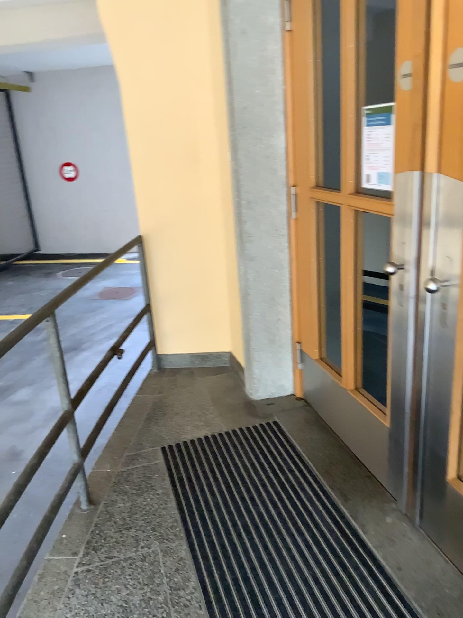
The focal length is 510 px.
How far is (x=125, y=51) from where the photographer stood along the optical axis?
9.71 feet

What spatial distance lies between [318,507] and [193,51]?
2486 millimetres

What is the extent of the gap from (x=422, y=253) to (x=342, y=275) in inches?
20.4

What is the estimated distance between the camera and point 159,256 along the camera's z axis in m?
3.31

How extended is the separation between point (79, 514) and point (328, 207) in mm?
1788

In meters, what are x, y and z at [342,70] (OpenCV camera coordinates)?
(0.43, -0.90, 1.99)

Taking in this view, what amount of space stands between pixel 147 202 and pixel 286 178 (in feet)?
3.25

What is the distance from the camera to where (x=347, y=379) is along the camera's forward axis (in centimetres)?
235

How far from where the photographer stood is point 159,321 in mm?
3480

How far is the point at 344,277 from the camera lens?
2.19m

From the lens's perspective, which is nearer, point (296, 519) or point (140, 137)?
point (296, 519)

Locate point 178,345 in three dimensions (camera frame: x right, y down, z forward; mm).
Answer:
(-359, 296, 3535)

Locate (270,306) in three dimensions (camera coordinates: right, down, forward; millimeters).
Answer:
(219, 24, 2830)

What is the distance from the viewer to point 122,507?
7.23 feet

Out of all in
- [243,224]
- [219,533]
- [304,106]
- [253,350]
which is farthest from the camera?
[253,350]

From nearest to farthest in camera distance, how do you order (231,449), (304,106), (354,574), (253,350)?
1. (354,574)
2. (304,106)
3. (231,449)
4. (253,350)

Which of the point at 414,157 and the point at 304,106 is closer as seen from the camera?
the point at 414,157

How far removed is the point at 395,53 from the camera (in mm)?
1698

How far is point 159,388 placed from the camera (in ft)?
10.8

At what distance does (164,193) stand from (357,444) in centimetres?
185

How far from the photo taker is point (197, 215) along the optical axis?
10.6 ft

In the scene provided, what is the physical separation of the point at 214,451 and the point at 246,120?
164 cm

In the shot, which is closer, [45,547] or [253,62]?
[45,547]
